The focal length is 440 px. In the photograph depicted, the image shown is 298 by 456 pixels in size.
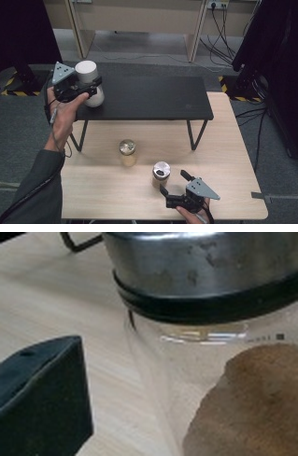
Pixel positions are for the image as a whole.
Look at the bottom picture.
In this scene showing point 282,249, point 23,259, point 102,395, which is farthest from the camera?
point 23,259

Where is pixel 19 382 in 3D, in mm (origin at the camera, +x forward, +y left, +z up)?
(78, 20, -6)

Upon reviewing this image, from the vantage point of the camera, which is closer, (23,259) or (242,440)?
(242,440)

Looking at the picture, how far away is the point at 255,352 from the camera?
3.71 inches

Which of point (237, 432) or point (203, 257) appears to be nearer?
point (203, 257)

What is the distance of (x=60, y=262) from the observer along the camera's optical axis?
1.377 feet

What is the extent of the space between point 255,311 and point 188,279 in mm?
15

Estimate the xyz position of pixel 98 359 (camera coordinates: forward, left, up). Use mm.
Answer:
(264, 27, -8)

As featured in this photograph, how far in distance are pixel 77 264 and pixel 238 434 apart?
0.32m

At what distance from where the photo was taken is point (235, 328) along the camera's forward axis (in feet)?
0.30

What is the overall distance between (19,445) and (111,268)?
0.31 m

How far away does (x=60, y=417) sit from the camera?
3.47 inches

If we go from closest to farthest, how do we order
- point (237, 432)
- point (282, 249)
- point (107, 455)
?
point (282, 249)
point (237, 432)
point (107, 455)

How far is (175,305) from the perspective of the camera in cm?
9.1

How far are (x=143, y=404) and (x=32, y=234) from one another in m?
0.36

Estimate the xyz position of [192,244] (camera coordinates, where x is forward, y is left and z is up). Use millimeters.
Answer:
(82, -8, 19)

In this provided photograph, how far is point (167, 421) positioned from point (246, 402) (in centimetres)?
2.9

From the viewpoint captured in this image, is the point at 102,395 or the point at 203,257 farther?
the point at 102,395

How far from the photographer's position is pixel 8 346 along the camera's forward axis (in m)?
0.30

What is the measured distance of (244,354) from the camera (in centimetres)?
9.5

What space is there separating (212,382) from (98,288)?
0.847 feet

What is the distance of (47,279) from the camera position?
1.287 feet

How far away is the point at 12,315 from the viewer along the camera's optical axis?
1.145 ft
